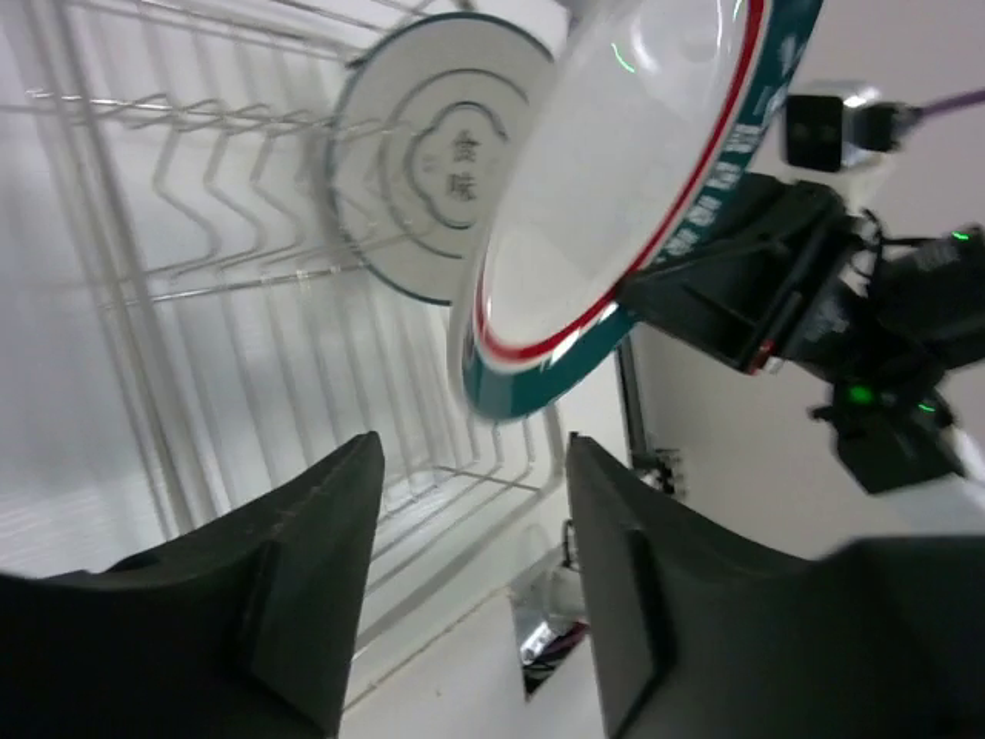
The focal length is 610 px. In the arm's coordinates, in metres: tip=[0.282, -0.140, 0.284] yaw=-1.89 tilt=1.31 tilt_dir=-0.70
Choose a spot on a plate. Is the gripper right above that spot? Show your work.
Plate: at (433, 108)
Where the gripper would land: (52, 486)
Error right in the picture ≈ 0.156 m
Error up in the picture ≈ 0.264 m
Picture right, in the arm's axes = (cos(yaw), sin(yaw)) = (cos(-1.89), sin(-1.89)) = (-0.314, -0.949)
Picture up, in the arm's axes = (-sin(yaw), cos(yaw)) = (0.949, -0.314)
Move = error right × picture right + error up × picture up = 0.156 × (-0.314, -0.949) + 0.264 × (0.949, -0.314) = (0.202, -0.231) m
Goal = tip + move = (0.282, -0.140) + (0.202, -0.231) = (0.484, -0.371) m
Distance to move = √(0.202² + (-0.231)²) = 0.307 m
Lined up (within 0.02 m)? 0.307 ≥ 0.02, so no
